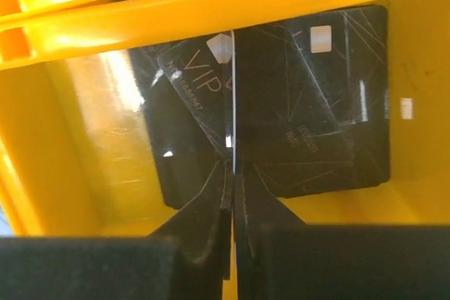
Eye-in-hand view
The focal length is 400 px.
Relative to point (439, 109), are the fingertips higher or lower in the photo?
Lower
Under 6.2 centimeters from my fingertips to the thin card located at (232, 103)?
Yes
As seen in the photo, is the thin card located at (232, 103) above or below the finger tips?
Above
